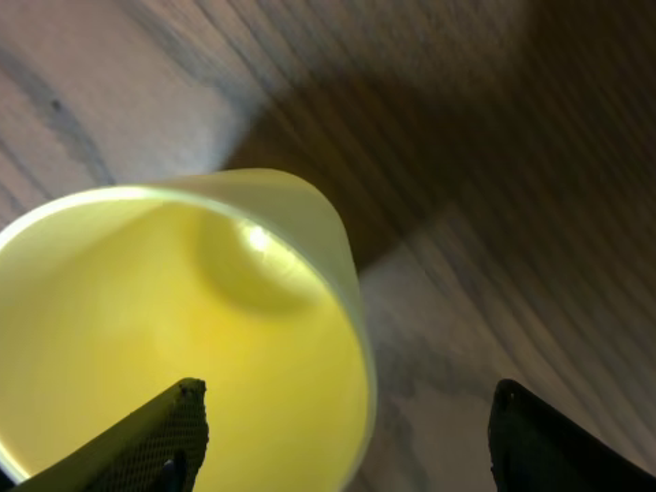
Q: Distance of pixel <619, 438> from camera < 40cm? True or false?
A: true
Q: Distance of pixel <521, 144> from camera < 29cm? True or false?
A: true
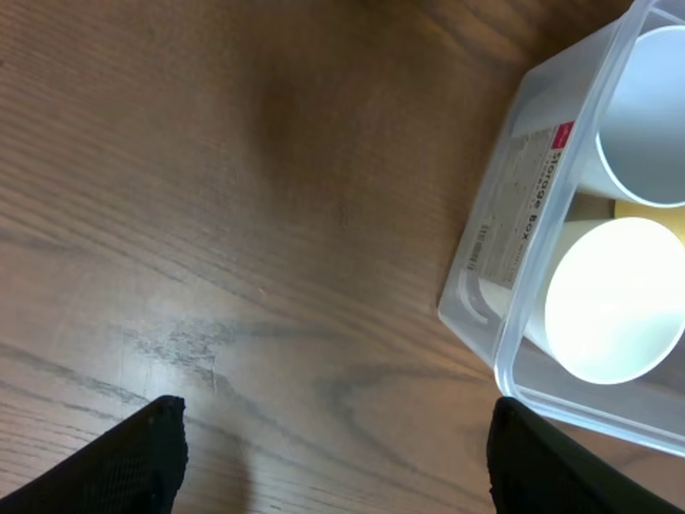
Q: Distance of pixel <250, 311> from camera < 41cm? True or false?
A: true
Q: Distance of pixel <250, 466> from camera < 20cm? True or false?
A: false
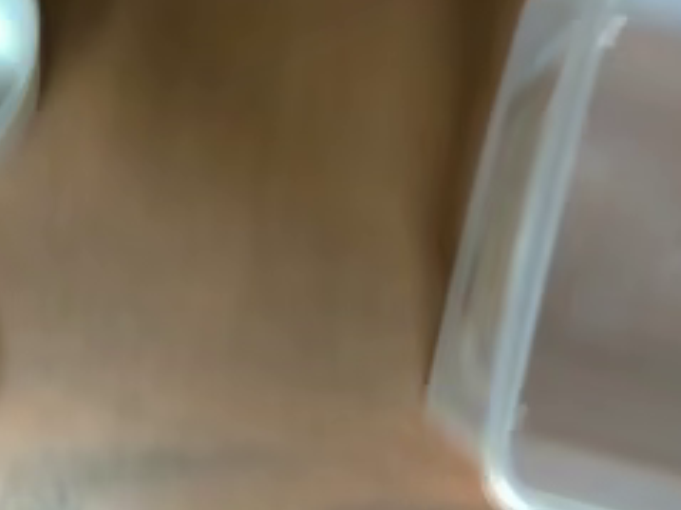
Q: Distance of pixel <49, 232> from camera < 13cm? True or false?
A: false
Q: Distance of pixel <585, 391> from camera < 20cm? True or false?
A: false
